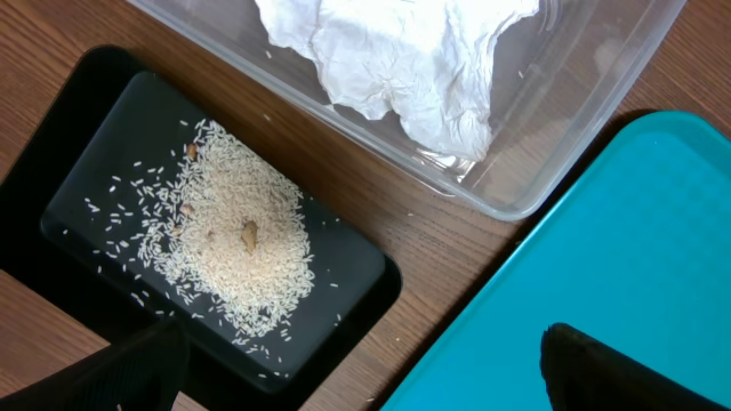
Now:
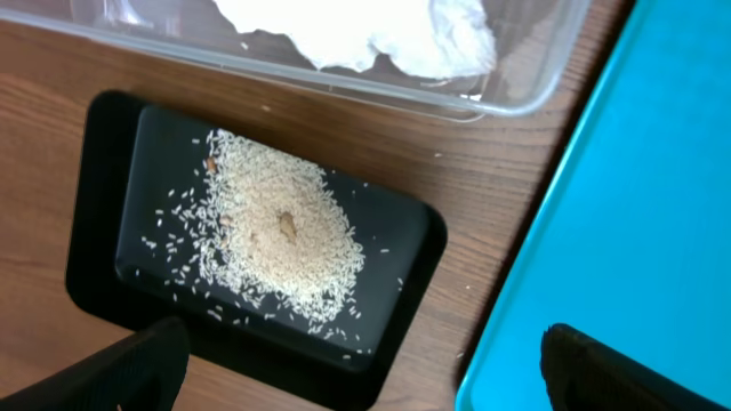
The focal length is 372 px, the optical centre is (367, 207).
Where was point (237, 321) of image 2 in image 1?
[160, 312]
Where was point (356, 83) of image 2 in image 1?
[360, 127]
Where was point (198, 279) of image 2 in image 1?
[133, 258]
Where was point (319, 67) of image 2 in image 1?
[333, 102]
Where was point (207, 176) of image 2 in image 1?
[183, 160]
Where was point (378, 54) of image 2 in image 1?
[390, 110]
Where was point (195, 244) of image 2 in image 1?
[144, 223]
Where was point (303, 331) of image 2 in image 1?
[227, 340]
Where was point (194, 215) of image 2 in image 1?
[154, 193]
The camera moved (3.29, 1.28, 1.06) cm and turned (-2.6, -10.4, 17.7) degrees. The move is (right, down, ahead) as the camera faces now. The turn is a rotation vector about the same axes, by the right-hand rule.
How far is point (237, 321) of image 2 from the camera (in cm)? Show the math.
In image 1: (160, 312)
Lens distortion: small
Without the rotation = (160, 312) rotated by (2.6, 10.4, -17.7) degrees = (277, 331)
Disparity in x = 277 - 237 = 40 px
Pixels from centre = 277 - 367 = -90 px
Depth = (focal length * move right - pixels from centre * move ahead) / disparity = (372 * 3.29 - (-90) * 1.06) / 40 = (1223.88 - (-95.4)) / 40 = 1319.28 / 40 = 33.0 cm
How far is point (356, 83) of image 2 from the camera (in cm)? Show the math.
In image 1: (360, 127)
Lens distortion: small
Without the rotation = (360, 127) rotated by (2.6, 10.4, -17.7) degrees = (400, 104)
Disparity in x = 400 - 356 = 44 px
Pixels from centre = 400 - 367 = 33 px
Depth = (focal length * move right - pixels from centre * move ahead) / disparity = (372 * 3.29 - 33 * 1.06) / 44 = (1223.88 - 34.98) / 44 = 1188.9 / 44 = 27.0 cm
